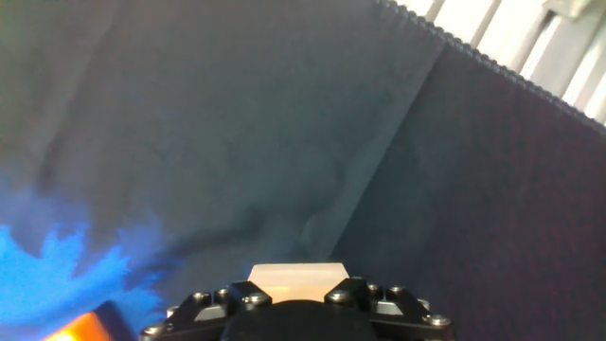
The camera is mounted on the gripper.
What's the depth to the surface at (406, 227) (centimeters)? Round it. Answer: Approximately 33 centimeters
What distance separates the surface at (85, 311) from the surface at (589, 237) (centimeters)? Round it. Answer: Approximately 39 centimeters
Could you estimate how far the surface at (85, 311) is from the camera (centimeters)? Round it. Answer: Approximately 32 centimeters
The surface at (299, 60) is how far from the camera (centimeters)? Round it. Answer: Approximately 32 centimeters
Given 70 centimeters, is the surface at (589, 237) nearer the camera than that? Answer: Yep
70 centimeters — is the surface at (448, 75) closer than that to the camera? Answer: Yep
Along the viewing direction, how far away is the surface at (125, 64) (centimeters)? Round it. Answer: Approximately 31 centimeters
